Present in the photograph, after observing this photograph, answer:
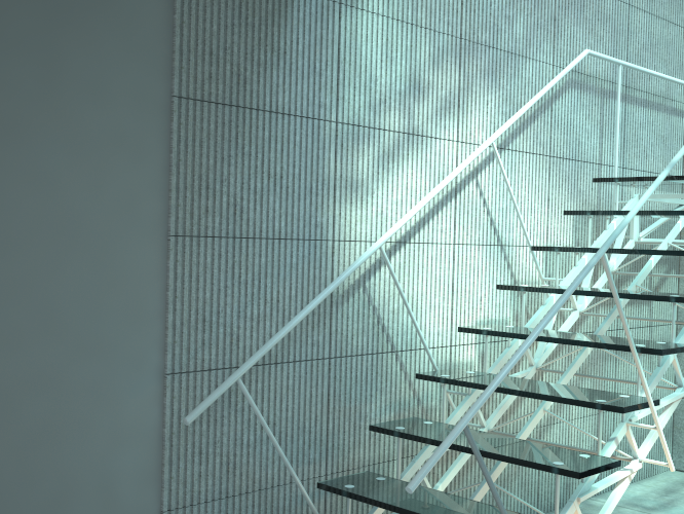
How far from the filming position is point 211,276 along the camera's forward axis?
9.12 feet

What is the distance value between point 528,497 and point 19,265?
254 centimetres

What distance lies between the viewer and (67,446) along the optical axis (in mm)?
2484

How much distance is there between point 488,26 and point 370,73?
728mm

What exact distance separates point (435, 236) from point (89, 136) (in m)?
1.47

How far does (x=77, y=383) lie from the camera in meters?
2.50

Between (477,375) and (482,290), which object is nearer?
(477,375)

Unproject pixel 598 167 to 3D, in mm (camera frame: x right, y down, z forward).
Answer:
(1229, -431, 4316)

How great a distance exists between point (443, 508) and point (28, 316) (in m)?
1.30

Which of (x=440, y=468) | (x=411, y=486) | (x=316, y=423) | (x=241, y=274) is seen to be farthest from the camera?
(x=440, y=468)

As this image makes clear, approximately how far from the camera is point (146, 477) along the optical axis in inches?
105

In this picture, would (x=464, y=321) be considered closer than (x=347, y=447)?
No

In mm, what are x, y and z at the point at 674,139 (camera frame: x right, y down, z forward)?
(1793, -635, 4839)

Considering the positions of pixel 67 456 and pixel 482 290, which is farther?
pixel 482 290

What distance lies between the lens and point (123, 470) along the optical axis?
2.60 meters

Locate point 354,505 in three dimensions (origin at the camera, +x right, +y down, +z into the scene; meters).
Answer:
(0.05, 0.88, 3.24)

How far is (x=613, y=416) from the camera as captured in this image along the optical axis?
14.8 ft

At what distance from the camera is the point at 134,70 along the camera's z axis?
2.59m

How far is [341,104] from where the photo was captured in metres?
3.12

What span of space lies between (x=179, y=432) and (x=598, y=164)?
2.53m

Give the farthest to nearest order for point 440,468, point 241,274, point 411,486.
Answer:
point 440,468 > point 241,274 > point 411,486

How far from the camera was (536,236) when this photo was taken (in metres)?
3.98

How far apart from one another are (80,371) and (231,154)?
788 millimetres
